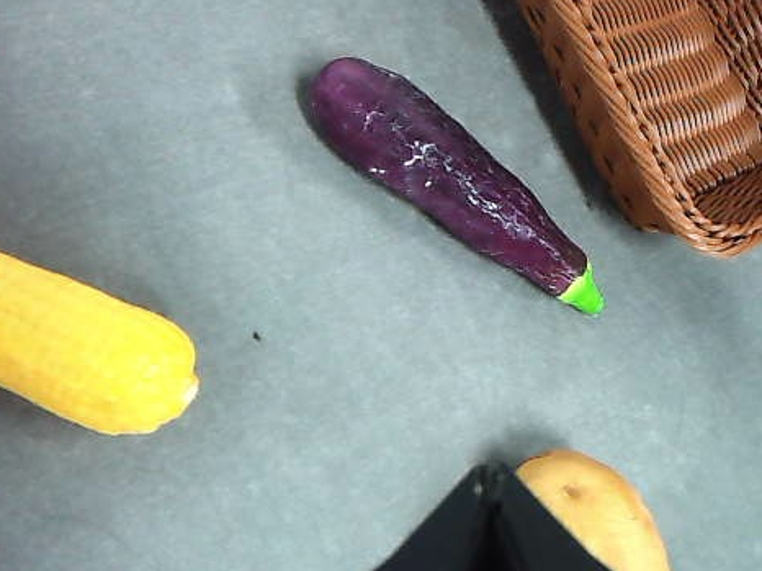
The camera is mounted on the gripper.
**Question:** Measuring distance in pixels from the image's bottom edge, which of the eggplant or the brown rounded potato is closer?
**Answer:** the brown rounded potato

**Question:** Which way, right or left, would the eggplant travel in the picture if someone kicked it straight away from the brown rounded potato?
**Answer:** left

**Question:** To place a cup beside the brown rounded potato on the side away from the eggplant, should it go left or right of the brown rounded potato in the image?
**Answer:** right

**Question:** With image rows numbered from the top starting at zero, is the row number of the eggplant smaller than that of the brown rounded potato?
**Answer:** yes

